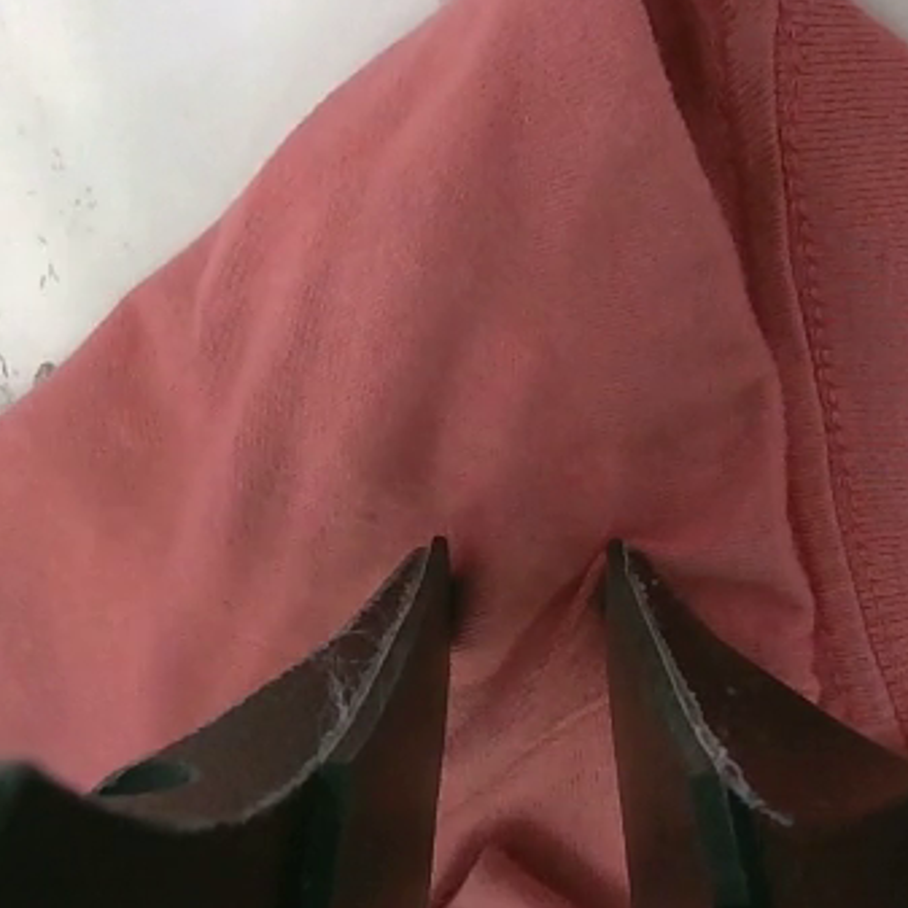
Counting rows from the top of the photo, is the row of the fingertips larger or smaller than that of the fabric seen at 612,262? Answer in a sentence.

The row number is larger for the fingertips.

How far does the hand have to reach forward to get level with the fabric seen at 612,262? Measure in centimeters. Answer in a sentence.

Along where the gripper points, the separation between its tips and the fabric seen at 612,262 is 2.2 centimeters.

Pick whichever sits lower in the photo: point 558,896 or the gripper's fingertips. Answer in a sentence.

In the photo, point 558,896 appears lower than the gripper's fingertips.

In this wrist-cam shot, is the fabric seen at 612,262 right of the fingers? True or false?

True.

